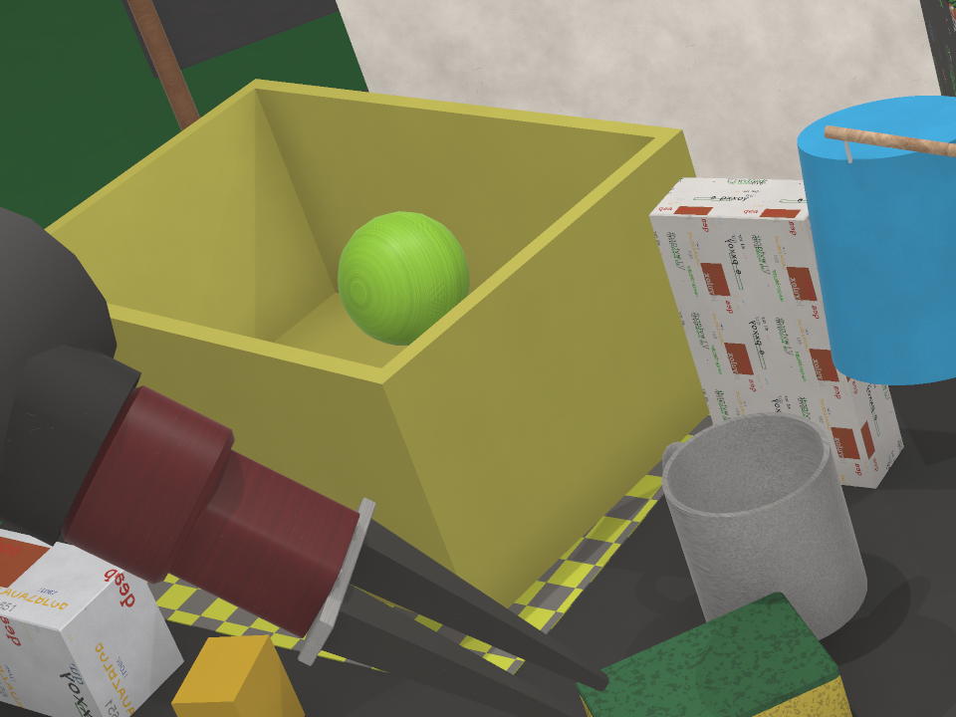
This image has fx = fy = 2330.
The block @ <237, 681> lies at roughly 1.21 m from the camera.
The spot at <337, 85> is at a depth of 4.20 m.
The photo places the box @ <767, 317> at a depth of 1.25 m.
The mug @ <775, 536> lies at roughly 1.15 m from the camera.
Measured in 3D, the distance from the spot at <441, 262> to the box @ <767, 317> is 0.23 m.
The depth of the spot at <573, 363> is 1.30 m.
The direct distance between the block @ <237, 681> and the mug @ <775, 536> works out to 0.29 m.
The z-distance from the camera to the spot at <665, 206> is 1.25 m.
